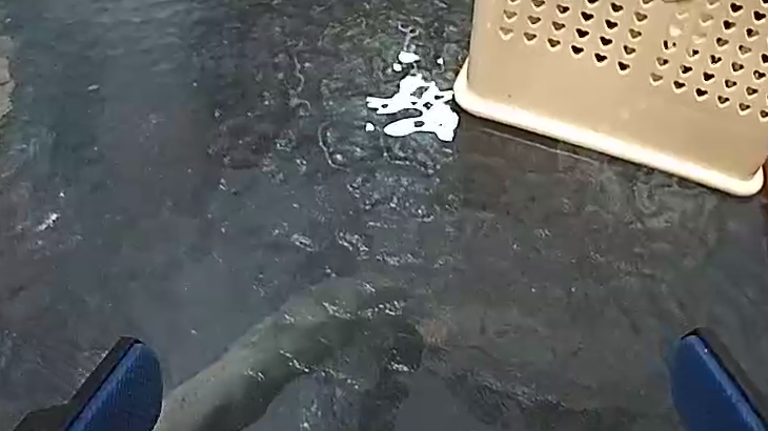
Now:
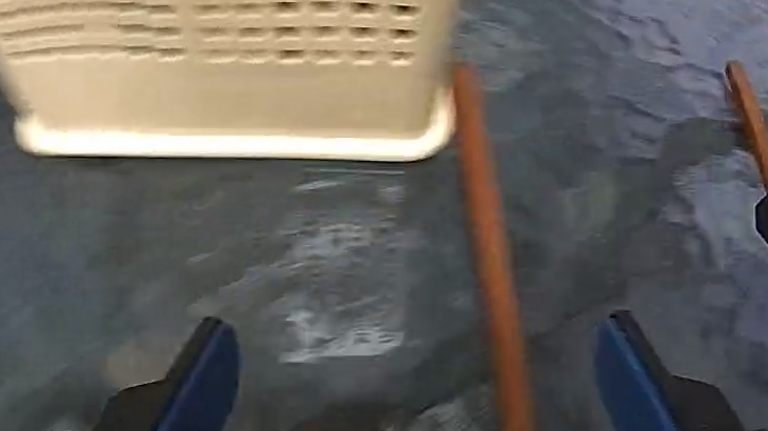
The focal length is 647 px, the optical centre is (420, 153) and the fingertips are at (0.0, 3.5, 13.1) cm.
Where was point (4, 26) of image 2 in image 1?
[515, 7]
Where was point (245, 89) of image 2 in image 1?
[653, 109]
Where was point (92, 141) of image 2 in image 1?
[508, 113]
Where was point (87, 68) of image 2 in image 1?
[554, 58]
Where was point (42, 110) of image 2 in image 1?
[480, 79]
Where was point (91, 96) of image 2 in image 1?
[538, 79]
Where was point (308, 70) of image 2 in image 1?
[704, 109]
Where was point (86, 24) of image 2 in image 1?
[577, 27]
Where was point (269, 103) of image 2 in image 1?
[662, 125]
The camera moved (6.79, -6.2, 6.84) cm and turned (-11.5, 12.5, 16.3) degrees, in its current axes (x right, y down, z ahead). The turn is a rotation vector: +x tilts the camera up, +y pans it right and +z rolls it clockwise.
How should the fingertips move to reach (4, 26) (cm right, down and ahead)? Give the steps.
Match in image 1: (515, 7)
Lens distortion: too large to triangulate
Estimated depth ≈ 13.7 cm
Right of the camera ≈ -10.5 cm
Down from the camera ≈ -3.2 cm
Offset = (right, down, depth) - fingertips = (-10.5, -3.2, 13.7) - (0.0, 3.5, 13.1) = (-10.5, -6.7, 0.6) cm
Between the fingers? no
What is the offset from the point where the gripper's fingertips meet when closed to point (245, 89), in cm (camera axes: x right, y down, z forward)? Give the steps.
Match in image 1: (653, 109)
Lens distortion: too large to triangulate
Estimated depth ≈ 16.1 cm
Right of the camera = (x - centre x) · depth / focal length = (245 - 420) · 16.1 / 647 = -4.4 cm
Down from the camera = (y - centre y) · depth / focal length = (89 - 153) · 16.1 / 647 = -1.6 cm
Offset = (right, down, depth) - fingertips = (-4.4, -1.6, 16.1) - (0.0, 3.5, 13.1) = (-4.4, -5.1, 3.0) cm
Between the fingers? no
